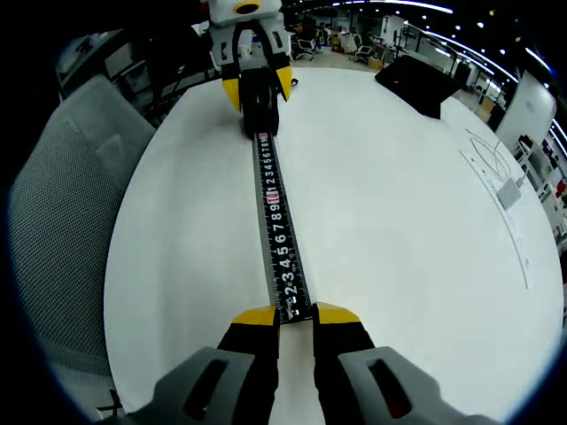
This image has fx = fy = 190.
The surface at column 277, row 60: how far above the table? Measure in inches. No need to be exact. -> 4
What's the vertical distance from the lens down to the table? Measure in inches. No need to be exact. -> 6
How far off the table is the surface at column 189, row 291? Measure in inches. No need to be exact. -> 0
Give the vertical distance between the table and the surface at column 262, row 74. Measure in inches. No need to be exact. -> 3
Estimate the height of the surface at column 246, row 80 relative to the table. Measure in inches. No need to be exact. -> 3
